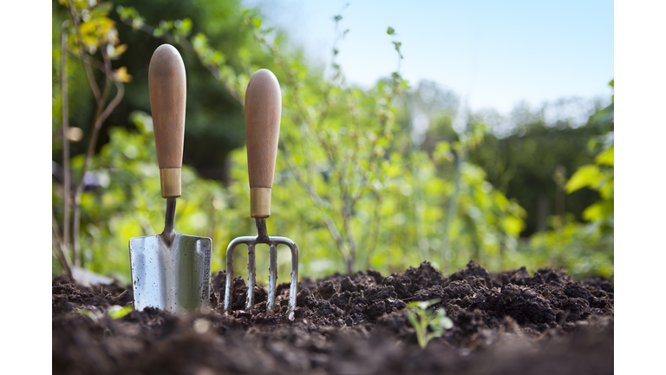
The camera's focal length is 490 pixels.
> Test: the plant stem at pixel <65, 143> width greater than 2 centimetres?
No.
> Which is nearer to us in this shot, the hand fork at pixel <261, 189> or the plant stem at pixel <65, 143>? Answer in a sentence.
Of the hand fork at pixel <261, 189> and the plant stem at pixel <65, 143>, the lower depth value goes to the hand fork.
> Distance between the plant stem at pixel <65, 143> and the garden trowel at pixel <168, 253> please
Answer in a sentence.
The distance separating the plant stem at pixel <65, 143> and the garden trowel at pixel <168, 253> is roughly 31.3 centimetres.
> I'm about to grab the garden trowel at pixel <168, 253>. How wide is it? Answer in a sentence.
The width across the garden trowel at pixel <168, 253> works out to 7.3 centimetres.
